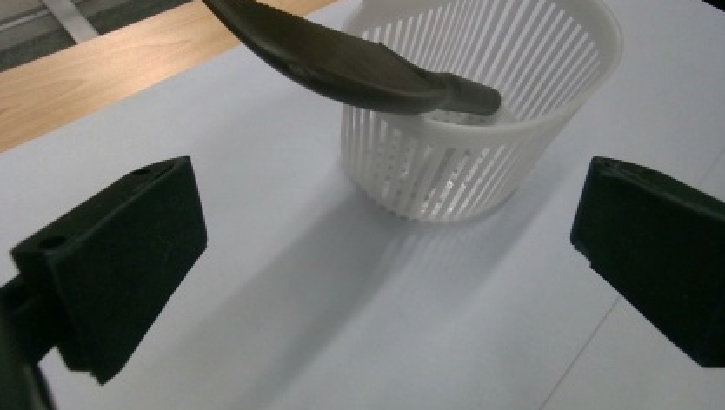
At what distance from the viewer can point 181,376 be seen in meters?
0.173

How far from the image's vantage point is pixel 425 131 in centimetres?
14.5

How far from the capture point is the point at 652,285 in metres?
0.072

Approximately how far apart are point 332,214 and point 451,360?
0.101m

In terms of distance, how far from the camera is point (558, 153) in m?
0.261

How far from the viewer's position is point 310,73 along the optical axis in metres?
0.091

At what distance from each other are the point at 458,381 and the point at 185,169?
0.162 m

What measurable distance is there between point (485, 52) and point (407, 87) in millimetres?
146

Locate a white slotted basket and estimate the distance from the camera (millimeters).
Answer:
(480, 171), 171 millimeters

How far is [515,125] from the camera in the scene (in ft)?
0.460

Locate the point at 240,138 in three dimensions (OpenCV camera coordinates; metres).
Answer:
(-0.078, -0.043, 0.243)

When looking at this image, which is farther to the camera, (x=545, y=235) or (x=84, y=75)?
(x=84, y=75)

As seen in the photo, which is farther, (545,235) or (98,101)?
(98,101)

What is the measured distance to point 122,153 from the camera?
0.229m

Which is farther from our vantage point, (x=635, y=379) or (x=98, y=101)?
(x=98, y=101)

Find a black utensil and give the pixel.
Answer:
[341, 61]

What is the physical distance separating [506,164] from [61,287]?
0.541 feet

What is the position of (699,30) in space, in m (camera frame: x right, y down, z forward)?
(0.315, -0.163, 0.351)

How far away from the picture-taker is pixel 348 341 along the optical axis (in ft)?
0.613
